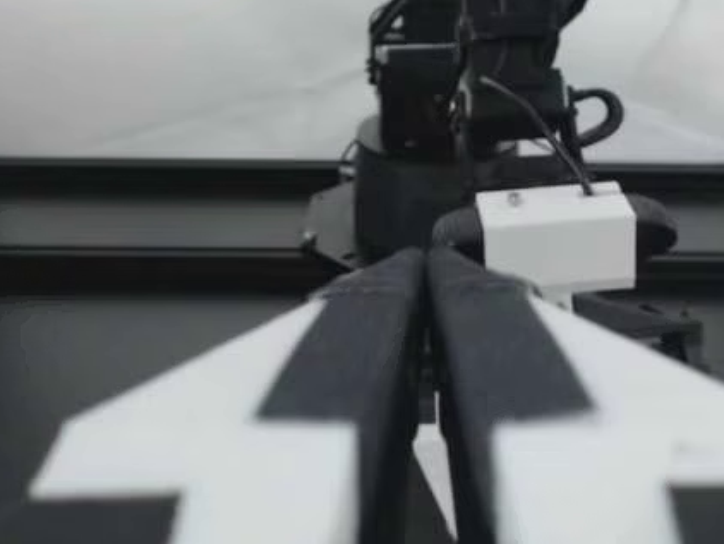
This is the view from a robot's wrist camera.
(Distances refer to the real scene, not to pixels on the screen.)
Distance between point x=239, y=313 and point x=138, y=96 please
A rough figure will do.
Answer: It comes to 30 cm.
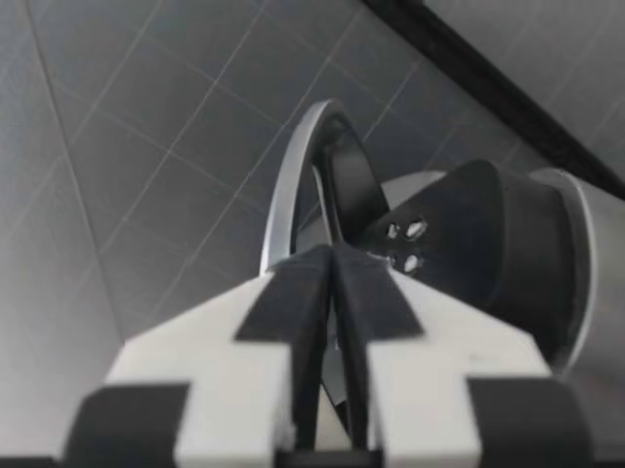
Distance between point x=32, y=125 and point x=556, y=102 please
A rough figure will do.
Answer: It comes to 32 cm.
